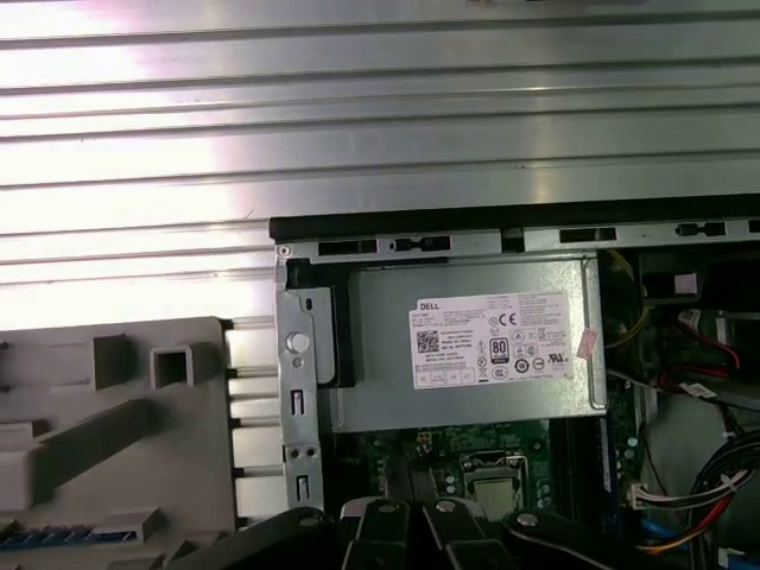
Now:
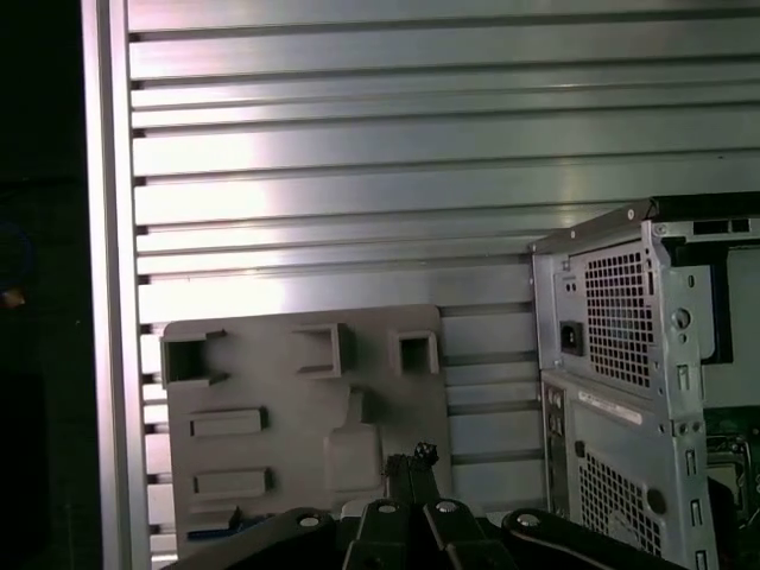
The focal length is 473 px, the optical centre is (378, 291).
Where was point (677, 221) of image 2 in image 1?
[300, 242]
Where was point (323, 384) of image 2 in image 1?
[104, 396]
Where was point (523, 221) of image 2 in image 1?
hidden
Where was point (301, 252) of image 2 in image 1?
[88, 265]
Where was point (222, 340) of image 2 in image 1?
[5, 352]
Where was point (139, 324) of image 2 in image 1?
out of view
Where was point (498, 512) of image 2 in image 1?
hidden
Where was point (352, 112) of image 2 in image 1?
[141, 125]
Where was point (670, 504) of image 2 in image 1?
hidden
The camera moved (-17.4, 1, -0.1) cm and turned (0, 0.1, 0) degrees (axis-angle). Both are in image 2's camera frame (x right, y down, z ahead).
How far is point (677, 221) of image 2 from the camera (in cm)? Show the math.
In image 1: (300, 242)
Lens distortion: small
Without the rotation = (300, 242) rotated by (0, -0.1, 0) degrees = (299, 242)
Disparity in x = 299 - 677 = -378 px
Pixels from centre = 299 - 378 = -79 px
Depth = (focal length × move right - pixels from centre × move ahead) / disparity = (473 × (-17.4) - (-79) × (-0.1)) / (-378) = (-8230.2 - 7.9) / (-378) = -8238.1 / (-378) = 21.8 cm
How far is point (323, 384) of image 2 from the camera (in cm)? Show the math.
In image 1: (104, 396)
Lens distortion: small
Without the rotation = (104, 396) rotated by (0, -0.1, 0) degrees = (103, 396)
Disparity in x = 103 - 323 = -220 px
Pixels from centre = 103 - 378 = -275 px
Depth = (focal length × move right - pixels from centre × move ahead) / disparity = (473 × (-17.4) - (-275) × (-0.1)) / (-220) = (-8230.2 - 27.5) / (-220) = -8257.7 / (-220) = 37.5 cm
